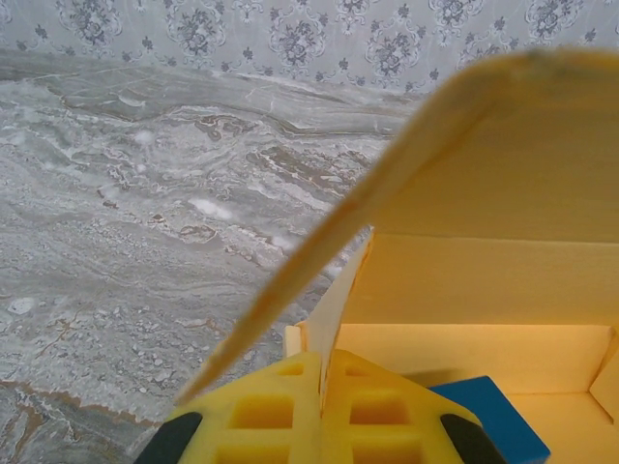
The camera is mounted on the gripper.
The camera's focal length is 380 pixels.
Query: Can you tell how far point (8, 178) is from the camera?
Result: Roughly 253 mm
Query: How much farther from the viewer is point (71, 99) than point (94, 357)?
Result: Roughly 179 mm
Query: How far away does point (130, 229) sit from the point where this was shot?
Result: Roughly 231 mm
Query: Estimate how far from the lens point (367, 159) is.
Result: Roughly 326 mm
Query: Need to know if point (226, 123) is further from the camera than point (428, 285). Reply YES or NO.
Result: YES
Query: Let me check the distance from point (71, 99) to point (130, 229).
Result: Roughly 203 mm
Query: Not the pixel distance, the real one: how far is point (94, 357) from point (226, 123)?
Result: Roughly 237 mm
